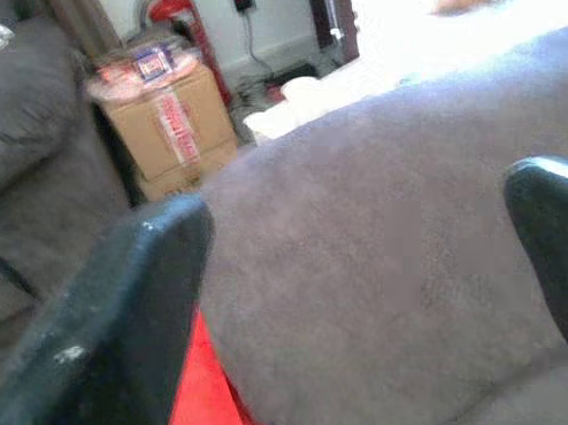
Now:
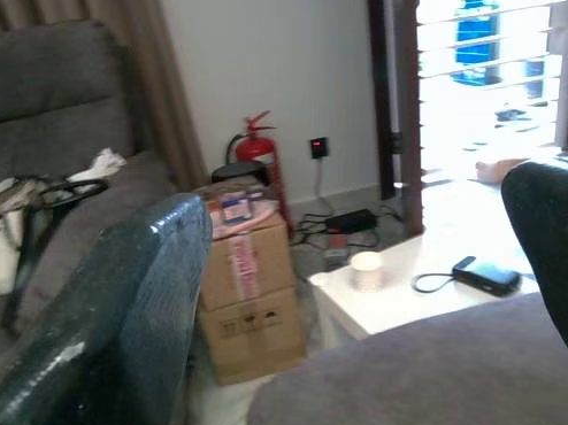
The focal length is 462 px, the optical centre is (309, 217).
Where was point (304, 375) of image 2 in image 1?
[228, 171]
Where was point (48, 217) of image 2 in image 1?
out of view
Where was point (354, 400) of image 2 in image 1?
[283, 178]
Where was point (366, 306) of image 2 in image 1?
hidden
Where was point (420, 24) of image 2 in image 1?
out of view
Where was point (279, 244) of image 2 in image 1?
[209, 95]
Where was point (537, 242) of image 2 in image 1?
on the gripper
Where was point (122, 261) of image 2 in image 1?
on the gripper
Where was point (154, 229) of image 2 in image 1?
on the gripper
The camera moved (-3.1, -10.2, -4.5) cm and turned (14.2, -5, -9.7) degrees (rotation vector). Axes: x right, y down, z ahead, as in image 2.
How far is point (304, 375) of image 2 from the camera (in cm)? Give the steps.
Same point in image 1: (228, 171)
Lens distortion: small
Corrected for the turn = (228, 171) rotated by (-14.2, 5, 9.7) degrees = (268, 276)
Shift in y = 276 - 375 = -99 px
Pixels from centre = 276 - 217 = 59 px
Depth = (focal length * move down - pixels from centre * move ahead) / shift = (462 * (-10.2) - 59 * (-4.5)) / (-99) = (-4712.4 - (-265.5)) / (-99) = -4446.9 / (-99) = 44.9 cm
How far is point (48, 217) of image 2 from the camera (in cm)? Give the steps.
Same point in image 1: out of view, so can't triangulate
Depth by eye: about 93.6 cm
